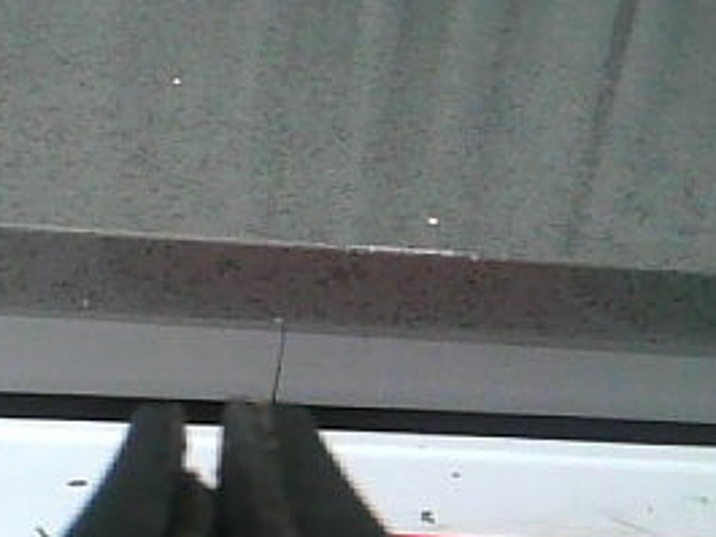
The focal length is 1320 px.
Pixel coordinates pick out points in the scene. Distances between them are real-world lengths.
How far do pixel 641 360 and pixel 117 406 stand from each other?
0.24 metres

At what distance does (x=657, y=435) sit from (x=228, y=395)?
205 mm

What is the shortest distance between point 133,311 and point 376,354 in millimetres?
112

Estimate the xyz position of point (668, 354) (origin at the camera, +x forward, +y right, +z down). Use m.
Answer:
(0.624, 0.140, 0.039)

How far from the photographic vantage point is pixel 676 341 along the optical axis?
621 millimetres

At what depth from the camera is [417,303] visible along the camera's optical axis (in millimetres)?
591

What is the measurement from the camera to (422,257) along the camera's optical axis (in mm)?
579

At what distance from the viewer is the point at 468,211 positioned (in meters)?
0.62

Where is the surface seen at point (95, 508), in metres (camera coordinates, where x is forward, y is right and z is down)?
(0.100, -0.020, 0.018)

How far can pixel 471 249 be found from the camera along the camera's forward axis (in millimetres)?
588

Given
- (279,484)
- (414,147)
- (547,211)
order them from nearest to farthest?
1. (279,484)
2. (547,211)
3. (414,147)

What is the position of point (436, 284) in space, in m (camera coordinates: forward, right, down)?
(0.587, 0.034, 0.007)

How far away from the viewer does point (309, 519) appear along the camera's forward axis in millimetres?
97

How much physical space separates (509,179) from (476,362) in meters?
0.11

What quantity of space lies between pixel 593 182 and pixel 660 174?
47 mm

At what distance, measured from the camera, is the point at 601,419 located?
640 mm

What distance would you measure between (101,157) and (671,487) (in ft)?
0.99

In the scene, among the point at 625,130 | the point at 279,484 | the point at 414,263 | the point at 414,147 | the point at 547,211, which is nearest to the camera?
the point at 279,484

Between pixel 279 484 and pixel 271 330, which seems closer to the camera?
pixel 279 484

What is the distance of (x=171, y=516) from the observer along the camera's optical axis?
0.325 feet

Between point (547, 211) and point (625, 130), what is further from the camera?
point (625, 130)

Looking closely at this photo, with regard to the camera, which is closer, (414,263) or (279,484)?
(279,484)

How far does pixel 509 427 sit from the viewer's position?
25.02 inches
